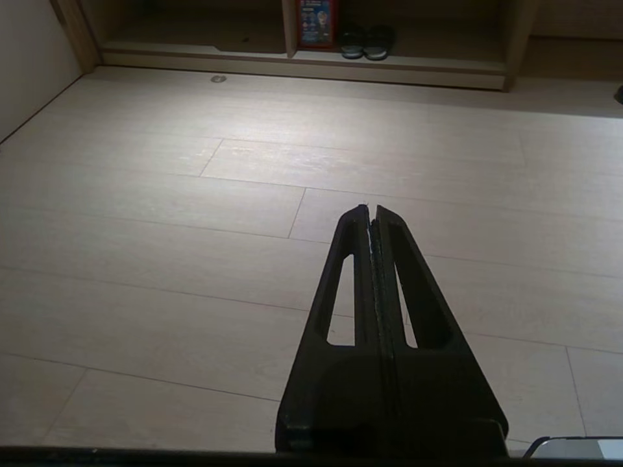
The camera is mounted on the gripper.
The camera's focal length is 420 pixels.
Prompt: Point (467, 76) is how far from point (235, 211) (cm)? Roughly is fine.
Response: 99 cm

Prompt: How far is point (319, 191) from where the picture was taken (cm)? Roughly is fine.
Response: 116 cm

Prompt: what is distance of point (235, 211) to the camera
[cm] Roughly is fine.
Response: 112 cm

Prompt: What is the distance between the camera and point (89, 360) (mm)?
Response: 855 mm

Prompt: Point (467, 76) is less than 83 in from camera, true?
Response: Yes

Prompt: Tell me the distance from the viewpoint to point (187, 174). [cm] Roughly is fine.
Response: 124 cm

